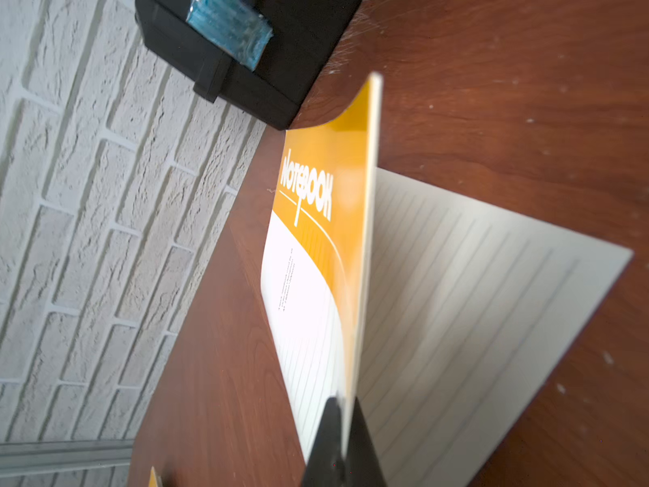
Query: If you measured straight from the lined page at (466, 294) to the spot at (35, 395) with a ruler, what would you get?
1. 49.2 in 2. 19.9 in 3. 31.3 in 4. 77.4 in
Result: 3.
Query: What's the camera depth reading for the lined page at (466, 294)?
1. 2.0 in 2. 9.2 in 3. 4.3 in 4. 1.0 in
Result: 3.
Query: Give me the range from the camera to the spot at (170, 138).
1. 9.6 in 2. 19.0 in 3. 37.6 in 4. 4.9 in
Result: 2.
